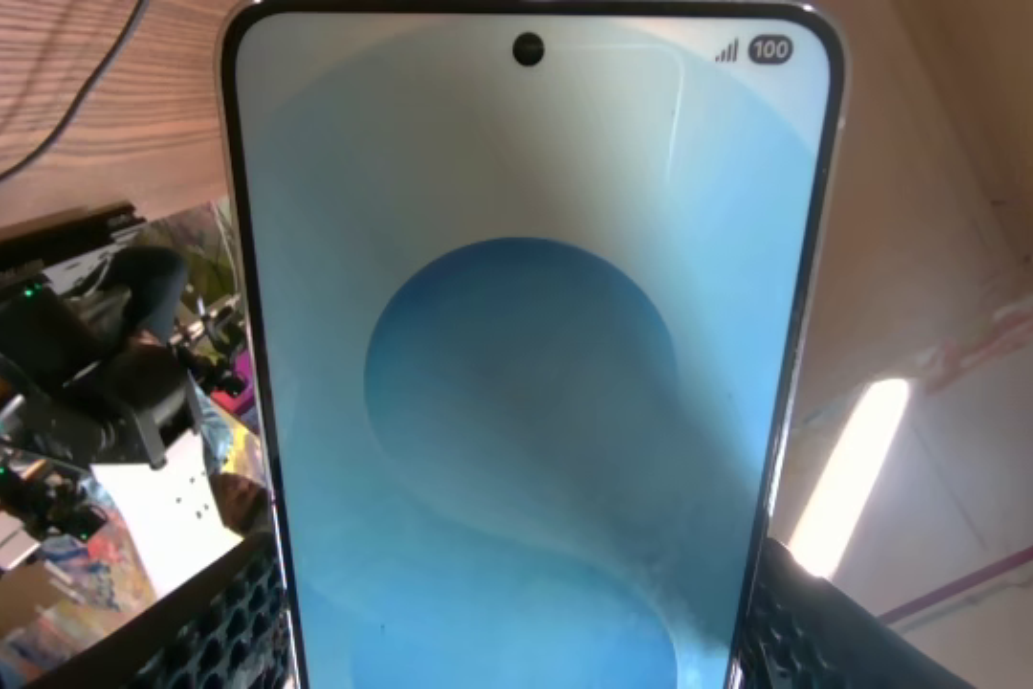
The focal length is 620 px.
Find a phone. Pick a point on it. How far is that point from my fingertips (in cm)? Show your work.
Where the fingertips would meet: pixel (511, 566), depth ≈ 9.5 cm
Phone: pixel (530, 169), depth ≈ 7.1 cm
Ahead = object depth - fingertip depth = 7.1 - 9.5 = -2.4 cm
Right of the fingertips ≈ 0.2 cm
Down from the fingertips ≈ -5.4 cm
Total distance = √(ahead² + right² + down²) = √((-2.4)² + 0.2² + (-5.4)²) = 5.9 cm
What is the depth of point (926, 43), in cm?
79.4
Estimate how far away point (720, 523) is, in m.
0.086
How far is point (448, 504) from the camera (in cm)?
8.5
